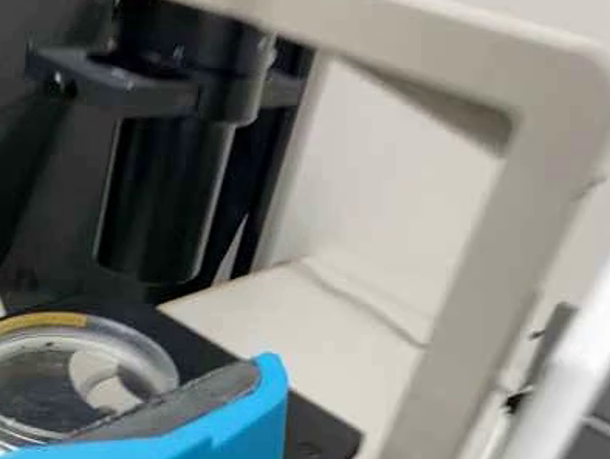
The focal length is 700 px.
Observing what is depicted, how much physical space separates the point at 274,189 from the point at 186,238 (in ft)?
2.458

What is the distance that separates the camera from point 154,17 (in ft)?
0.872

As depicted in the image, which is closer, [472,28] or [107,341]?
[472,28]

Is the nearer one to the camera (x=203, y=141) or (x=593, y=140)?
(x=593, y=140)

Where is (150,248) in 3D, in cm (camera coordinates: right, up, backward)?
(-6.2, -0.8, -28.0)

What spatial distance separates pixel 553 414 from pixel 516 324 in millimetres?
76

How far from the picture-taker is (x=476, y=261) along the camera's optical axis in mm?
216

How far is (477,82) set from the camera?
0.210 metres

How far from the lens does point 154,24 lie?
0.871 ft

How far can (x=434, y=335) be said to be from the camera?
22.6cm

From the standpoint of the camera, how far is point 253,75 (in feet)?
0.907

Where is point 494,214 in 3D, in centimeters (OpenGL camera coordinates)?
(5.6, 0.4, -21.1)

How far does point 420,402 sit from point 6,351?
173 millimetres

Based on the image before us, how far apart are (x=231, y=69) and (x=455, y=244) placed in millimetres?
708

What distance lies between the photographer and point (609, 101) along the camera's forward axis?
19.4 cm

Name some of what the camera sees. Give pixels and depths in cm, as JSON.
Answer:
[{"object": "petri dish", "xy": [11, 372], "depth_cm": 28.0}]

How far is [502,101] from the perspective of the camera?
207 millimetres
